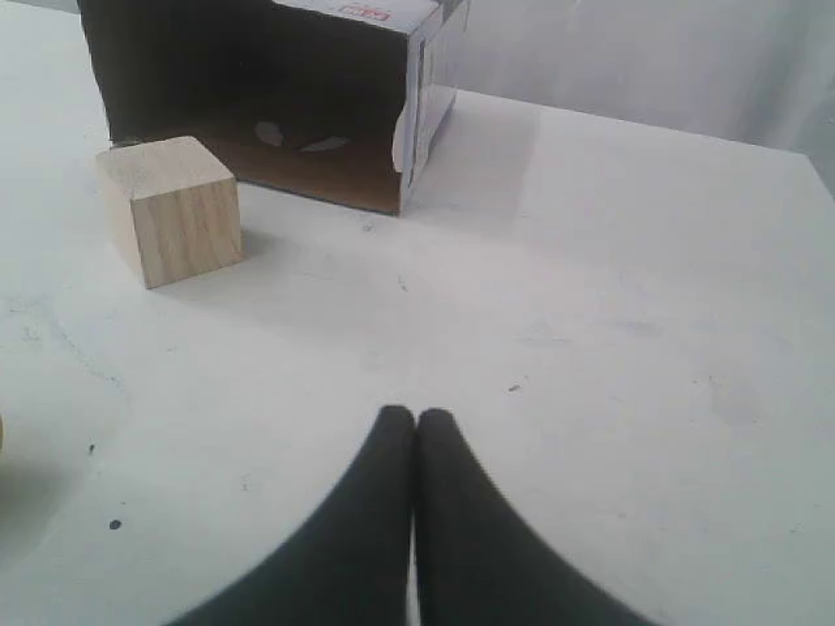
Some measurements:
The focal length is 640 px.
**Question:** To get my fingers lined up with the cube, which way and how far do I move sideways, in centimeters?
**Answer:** Left 13.0 cm.

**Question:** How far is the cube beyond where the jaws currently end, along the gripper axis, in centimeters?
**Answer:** Roughly 24.6 cm.

